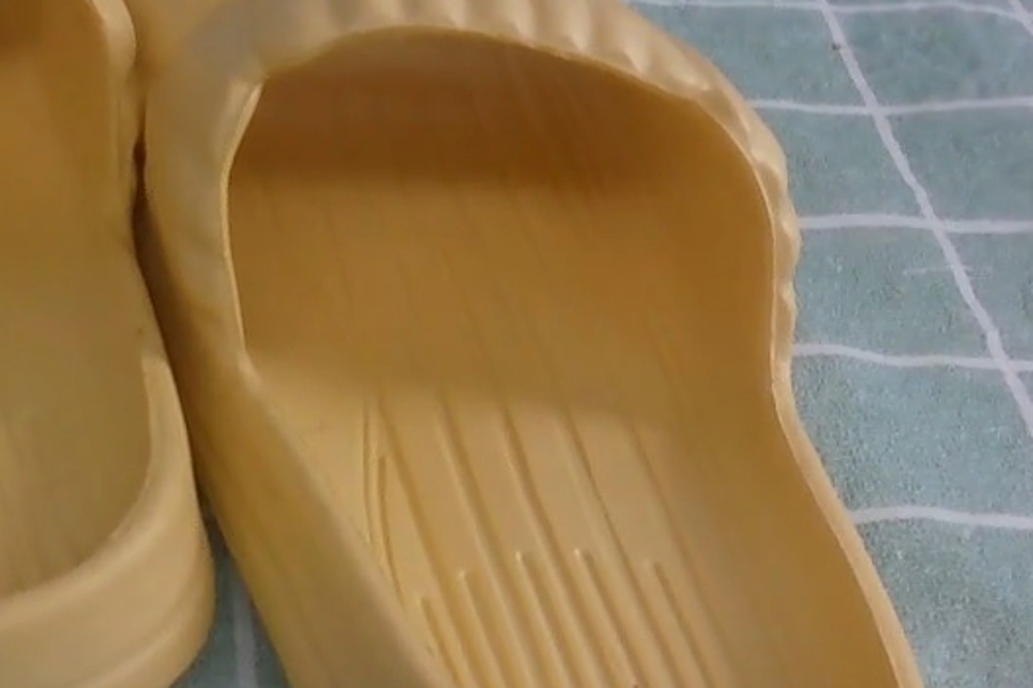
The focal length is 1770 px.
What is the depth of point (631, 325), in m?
0.296
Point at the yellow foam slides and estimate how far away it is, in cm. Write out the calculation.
Pixel: (187, 370)
Edges: (213, 503), (793, 349)
Size in pixels = sqrt((793 - 213)**2 + (503 - 349)**2) = 600 px
Actual size ~ 9.6 cm
Depth = focal length * actual size / size in pixels = 1770 * 9.6 / 600 = 28.3 cm
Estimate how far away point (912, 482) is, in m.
0.295
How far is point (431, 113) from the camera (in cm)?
31.3
